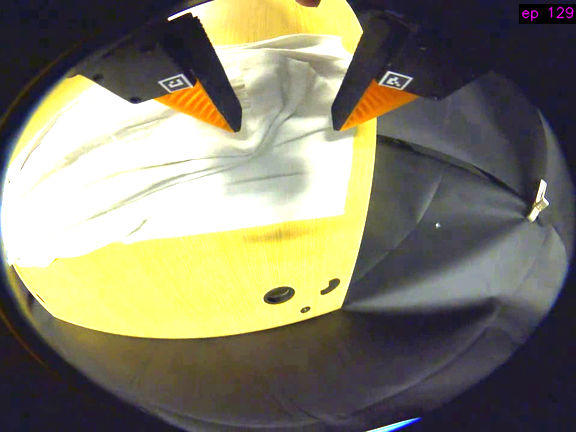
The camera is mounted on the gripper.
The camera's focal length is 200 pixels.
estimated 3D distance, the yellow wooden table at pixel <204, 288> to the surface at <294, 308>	7.3 inches.
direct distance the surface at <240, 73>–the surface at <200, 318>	15.6 inches.
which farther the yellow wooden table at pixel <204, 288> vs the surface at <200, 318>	The surface at <200, 318>.
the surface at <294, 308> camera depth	13.2 inches.
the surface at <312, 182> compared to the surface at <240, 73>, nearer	The surface at <240, 73>.
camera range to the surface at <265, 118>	5.7 inches.
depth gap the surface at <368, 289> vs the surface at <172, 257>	7.8 inches.
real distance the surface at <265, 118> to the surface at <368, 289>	17.2 inches.
